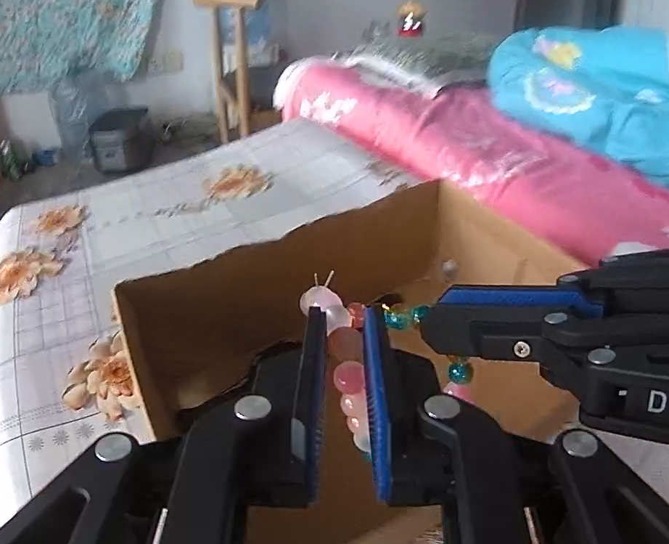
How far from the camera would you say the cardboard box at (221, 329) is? Close to 38.2cm.
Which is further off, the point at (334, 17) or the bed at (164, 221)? The point at (334, 17), it's more distant.
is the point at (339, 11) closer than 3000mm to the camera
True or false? True
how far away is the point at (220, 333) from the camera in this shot The camera is 38.3cm from the point at (220, 333).
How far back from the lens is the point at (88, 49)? Roughly 156.4cm.
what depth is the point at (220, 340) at Looks like 38.7cm.
